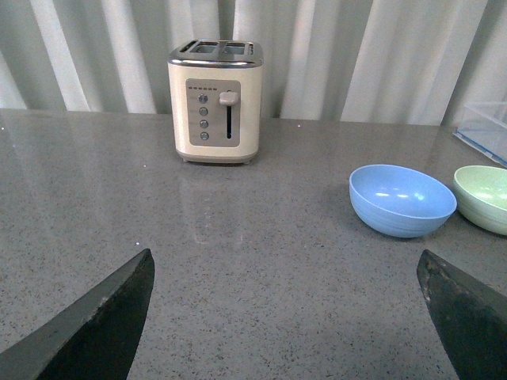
How far left/right must the TCP travel to sit in line with the blue bowl at (402,202)? -> right 0.207 metres
Please estimate how far the blue bowl at (402,202) lies ahead of the gripper tips along its pointing axis. -> 0.312 metres
